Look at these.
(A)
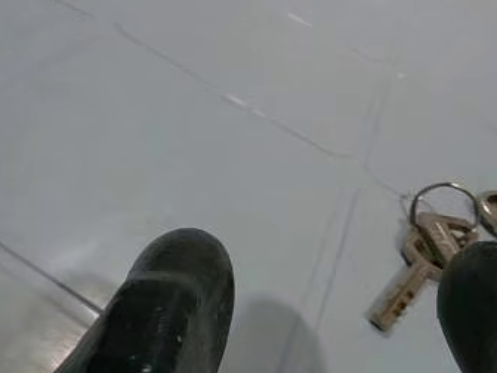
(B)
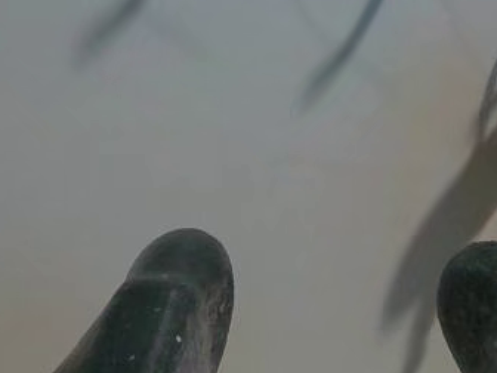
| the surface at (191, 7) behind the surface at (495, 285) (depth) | 8.6 centimeters |
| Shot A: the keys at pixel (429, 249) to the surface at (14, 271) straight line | 11.8 centimeters |
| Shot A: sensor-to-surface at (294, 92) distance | 24.5 centimeters |
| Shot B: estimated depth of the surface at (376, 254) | 21.4 centimeters |
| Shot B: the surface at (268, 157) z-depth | 18.9 centimeters |
